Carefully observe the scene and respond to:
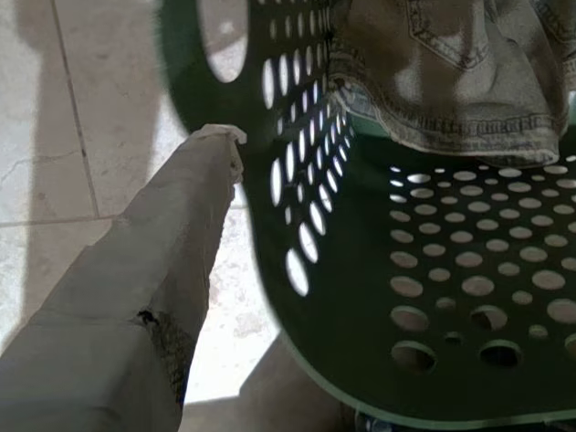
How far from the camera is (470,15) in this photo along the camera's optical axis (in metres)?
0.39

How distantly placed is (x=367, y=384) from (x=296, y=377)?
0.37 metres

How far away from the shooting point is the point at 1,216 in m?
0.57

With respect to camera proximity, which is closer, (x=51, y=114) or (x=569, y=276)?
(x=569, y=276)

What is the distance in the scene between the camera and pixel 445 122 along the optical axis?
40.8 centimetres

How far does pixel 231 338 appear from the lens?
0.59 meters

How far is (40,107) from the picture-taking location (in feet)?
1.71

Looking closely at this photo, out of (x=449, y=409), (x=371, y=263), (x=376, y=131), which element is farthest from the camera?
(x=376, y=131)

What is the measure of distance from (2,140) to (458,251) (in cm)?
40.9

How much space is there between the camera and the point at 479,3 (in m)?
0.39

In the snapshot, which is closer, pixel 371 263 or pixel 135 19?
pixel 371 263

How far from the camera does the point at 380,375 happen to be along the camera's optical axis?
247 millimetres

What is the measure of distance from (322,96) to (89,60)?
245mm

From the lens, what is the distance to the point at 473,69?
404 mm

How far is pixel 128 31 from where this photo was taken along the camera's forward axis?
499 millimetres

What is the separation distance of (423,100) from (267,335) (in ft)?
0.95

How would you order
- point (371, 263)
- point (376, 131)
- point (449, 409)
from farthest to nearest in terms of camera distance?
point (376, 131)
point (371, 263)
point (449, 409)

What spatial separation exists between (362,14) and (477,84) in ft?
0.32

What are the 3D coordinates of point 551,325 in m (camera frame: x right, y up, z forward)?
(0.125, -0.052, 0.267)

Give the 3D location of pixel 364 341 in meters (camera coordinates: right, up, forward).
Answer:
(0.035, -0.055, 0.264)

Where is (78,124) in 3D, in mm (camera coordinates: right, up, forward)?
(-174, 78, 522)

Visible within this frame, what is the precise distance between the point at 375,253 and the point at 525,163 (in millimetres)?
166
